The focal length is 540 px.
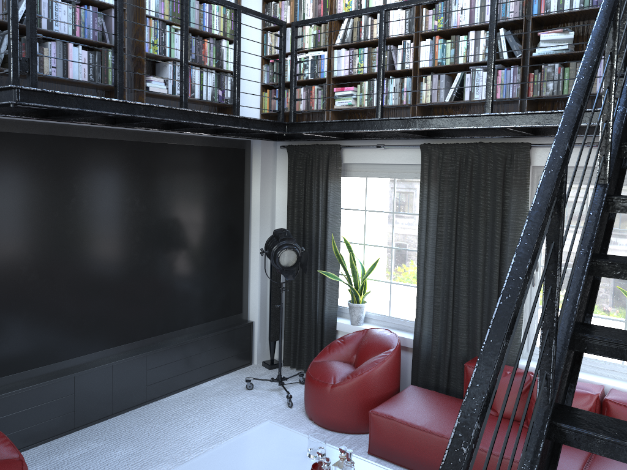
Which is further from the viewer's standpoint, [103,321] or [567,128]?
[103,321]

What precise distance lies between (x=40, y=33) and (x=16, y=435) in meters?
2.87

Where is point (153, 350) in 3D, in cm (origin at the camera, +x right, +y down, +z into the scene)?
(-143, 123, 486)

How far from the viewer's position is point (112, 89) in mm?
4133

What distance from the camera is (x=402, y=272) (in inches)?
205

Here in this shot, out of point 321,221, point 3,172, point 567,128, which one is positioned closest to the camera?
point 567,128

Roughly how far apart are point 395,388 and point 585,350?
10.8ft

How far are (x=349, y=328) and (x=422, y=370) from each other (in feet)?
2.83

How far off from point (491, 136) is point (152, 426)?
11.9 ft

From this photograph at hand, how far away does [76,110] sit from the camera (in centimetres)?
313

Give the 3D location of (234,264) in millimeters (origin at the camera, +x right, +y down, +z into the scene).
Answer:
(-827, 541, 5700)

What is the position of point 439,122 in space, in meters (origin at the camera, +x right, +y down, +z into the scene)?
(0.88, -0.63, 3.78)

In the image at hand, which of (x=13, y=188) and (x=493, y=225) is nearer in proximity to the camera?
(x=13, y=188)

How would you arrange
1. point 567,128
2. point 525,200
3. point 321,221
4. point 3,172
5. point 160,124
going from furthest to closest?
1. point 321,221
2. point 160,124
3. point 525,200
4. point 3,172
5. point 567,128

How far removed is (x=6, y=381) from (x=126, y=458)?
3.39ft

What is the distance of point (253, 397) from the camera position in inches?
199

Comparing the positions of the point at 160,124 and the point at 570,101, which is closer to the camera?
the point at 570,101

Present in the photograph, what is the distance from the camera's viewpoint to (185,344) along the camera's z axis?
515 centimetres

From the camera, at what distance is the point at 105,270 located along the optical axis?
451 cm

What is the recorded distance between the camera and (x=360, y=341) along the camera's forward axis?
4986mm

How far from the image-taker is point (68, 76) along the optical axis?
12.4ft

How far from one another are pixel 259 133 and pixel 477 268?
2.19 metres

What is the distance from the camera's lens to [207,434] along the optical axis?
433 cm
